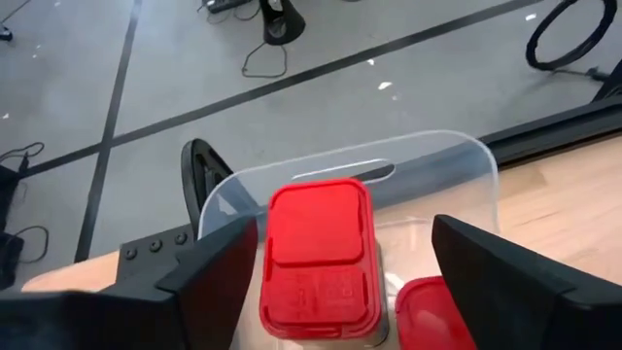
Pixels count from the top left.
* **the red tin at pixel (320,255) gripper-relative location:** left by 7 mm / down by 17 mm / forward by 12 mm
